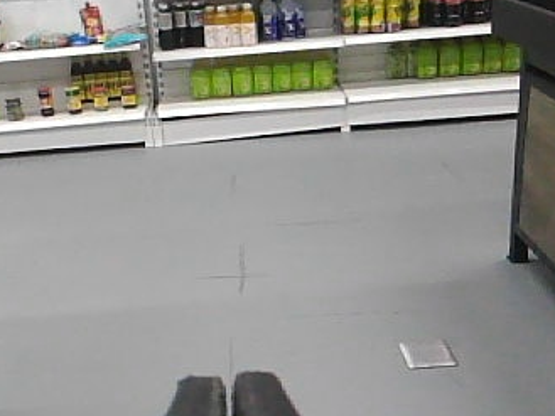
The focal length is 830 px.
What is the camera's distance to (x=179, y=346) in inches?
82.78

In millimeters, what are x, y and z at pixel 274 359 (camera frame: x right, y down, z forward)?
(-10, 369, 2012)

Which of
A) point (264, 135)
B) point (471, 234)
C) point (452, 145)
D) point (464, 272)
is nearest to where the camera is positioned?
point (464, 272)

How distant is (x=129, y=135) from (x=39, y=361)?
1.990m

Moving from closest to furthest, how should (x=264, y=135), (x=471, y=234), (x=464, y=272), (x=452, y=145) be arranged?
(x=464, y=272)
(x=471, y=234)
(x=452, y=145)
(x=264, y=135)

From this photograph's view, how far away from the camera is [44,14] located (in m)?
4.072

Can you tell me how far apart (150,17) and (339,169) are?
1327 mm

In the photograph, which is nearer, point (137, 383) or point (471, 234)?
point (137, 383)

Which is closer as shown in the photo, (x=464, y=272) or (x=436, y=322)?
(x=436, y=322)

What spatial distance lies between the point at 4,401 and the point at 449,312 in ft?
3.731

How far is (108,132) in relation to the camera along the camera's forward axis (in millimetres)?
3894

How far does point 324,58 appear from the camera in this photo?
160.37 inches

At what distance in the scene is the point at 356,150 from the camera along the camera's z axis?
366.4 cm

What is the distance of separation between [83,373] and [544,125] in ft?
4.262

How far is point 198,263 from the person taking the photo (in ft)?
8.522

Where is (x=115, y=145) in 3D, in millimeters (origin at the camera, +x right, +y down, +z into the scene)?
(-783, -301, 3981)

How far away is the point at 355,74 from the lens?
422.6 centimetres

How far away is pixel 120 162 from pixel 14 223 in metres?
0.785

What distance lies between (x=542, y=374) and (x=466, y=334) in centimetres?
23.5

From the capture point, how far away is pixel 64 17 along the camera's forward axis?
408.7 cm

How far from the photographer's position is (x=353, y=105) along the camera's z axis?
392.7cm

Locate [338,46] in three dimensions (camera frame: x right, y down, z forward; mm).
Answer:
(276, -751, 3918)

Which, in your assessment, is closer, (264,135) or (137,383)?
(137,383)
